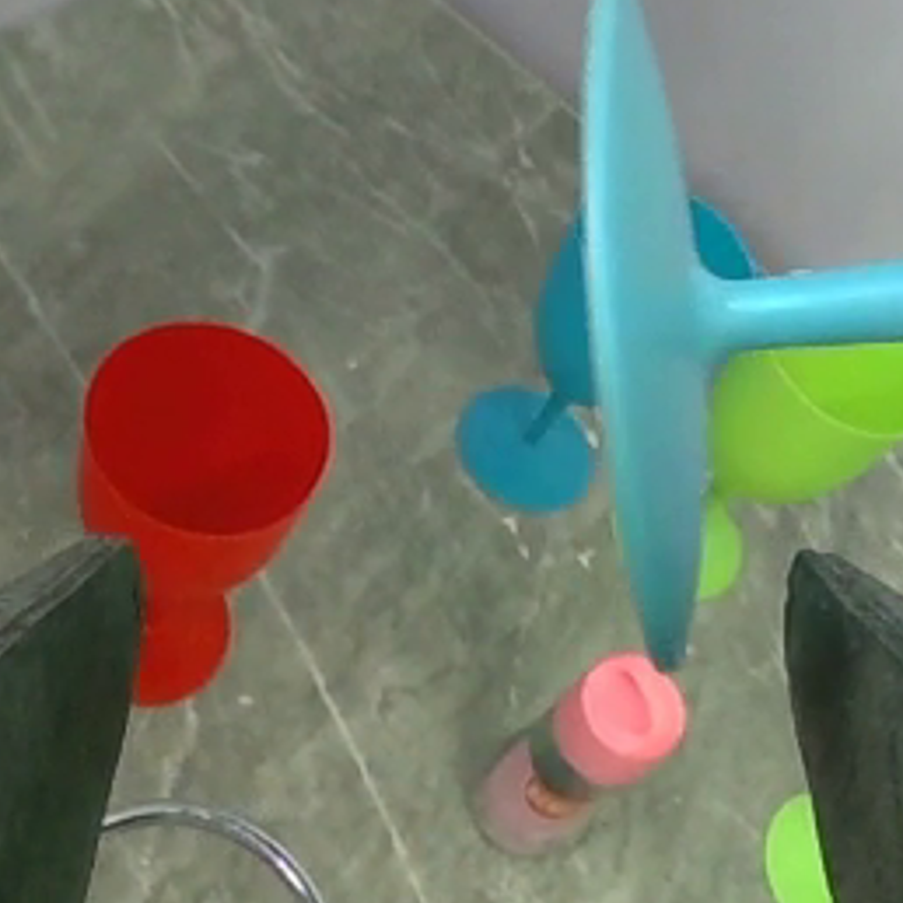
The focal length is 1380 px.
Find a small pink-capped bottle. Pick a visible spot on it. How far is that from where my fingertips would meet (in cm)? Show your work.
Where the fingertips would meet: at (484, 574), depth ≈ 14.9 cm
Small pink-capped bottle: at (621, 722), depth ≈ 49.4 cm
Ahead = object depth - fingertip depth = 49.4 - 14.9 = 34.5 cm
Right of the fingertips ≈ 5.2 cm
Down from the fingertips ≈ 9.7 cm
Total distance = √(ahead² + right² + down²) = √(34.5² + 5.2² + 9.7²) = 36.2 cm
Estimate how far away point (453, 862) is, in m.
0.575
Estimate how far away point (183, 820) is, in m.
0.545
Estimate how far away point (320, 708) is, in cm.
59.2
